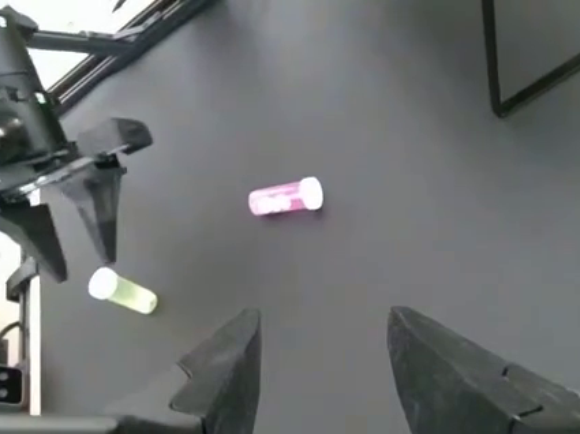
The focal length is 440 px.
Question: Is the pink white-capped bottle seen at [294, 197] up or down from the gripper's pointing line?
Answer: Down.

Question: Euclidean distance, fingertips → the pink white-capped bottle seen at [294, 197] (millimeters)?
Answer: 274mm.

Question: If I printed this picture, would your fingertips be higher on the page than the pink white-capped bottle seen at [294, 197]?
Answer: No.

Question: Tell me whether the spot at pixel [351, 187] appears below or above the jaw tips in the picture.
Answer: Above.

